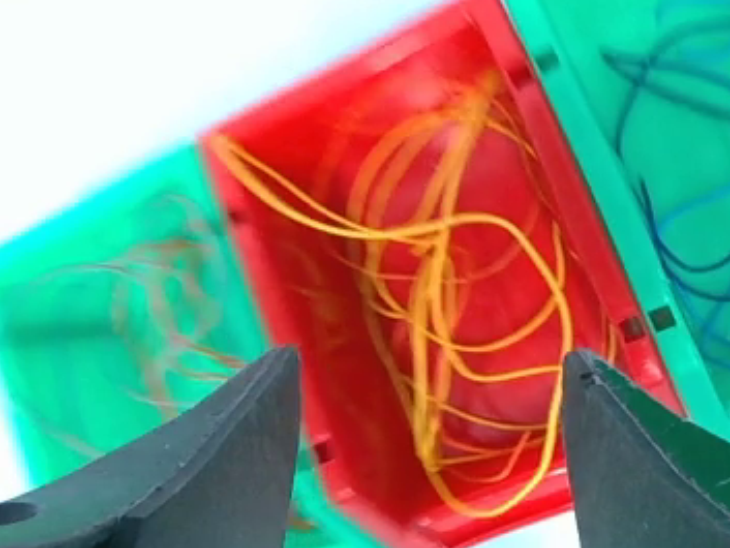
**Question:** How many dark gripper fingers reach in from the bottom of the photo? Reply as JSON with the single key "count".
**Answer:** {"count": 2}

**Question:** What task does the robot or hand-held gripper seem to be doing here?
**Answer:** It seems to be picking up or sorting cords or bands into bins, perhaps by colour.

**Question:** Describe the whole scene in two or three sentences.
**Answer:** A red bin holding a tangle of orange-yellow cords sits between two green bins on a bright white surface. The green bin on the right holds dark blue cords, while the one on the left is blurry and holds thin reddish or brownish strands. Two dark gripper fingers reach in from the bottom of the view.

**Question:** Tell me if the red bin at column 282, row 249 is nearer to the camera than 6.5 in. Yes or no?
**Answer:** no

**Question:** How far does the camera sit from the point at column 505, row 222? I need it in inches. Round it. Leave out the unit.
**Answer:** 13

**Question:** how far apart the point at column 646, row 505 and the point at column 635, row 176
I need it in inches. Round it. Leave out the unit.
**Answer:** 10

